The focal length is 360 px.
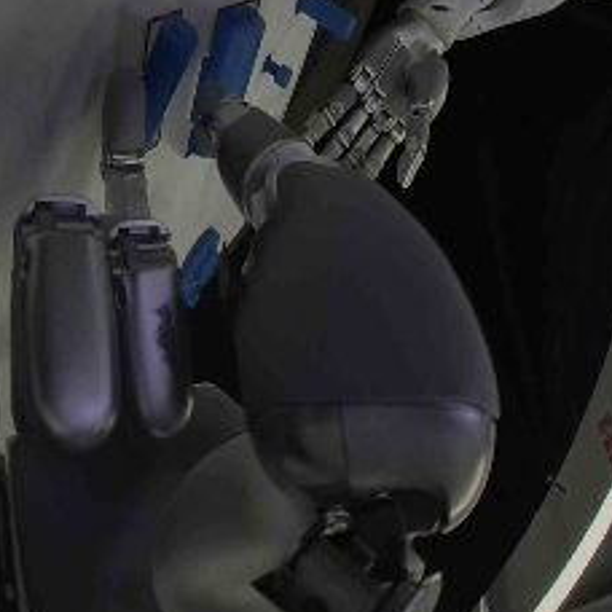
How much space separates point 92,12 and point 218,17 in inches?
2.31

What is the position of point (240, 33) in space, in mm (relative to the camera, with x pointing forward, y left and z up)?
(131, 24, 91)

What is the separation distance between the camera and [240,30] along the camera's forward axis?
13.0 cm

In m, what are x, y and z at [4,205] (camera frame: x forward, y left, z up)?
(0.090, 0.100, 0.022)

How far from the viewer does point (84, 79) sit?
0.095 metres

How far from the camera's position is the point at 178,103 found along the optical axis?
14.3 centimetres

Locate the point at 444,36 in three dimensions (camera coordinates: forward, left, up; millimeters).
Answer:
(375, -181, 237)

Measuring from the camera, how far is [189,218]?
291 millimetres

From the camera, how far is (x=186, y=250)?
0.332 metres

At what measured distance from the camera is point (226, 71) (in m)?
0.139

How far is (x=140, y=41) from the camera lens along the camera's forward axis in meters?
0.099

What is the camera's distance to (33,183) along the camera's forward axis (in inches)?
3.88

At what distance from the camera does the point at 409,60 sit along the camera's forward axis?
36.4 centimetres
